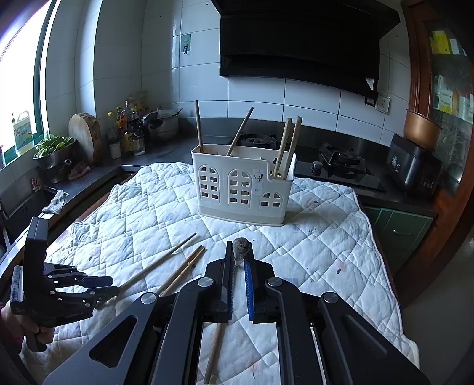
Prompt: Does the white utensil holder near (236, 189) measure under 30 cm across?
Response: Yes

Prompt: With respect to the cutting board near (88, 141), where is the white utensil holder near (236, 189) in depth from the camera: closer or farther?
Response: Closer

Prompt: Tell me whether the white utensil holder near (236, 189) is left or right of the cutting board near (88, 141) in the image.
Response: Right

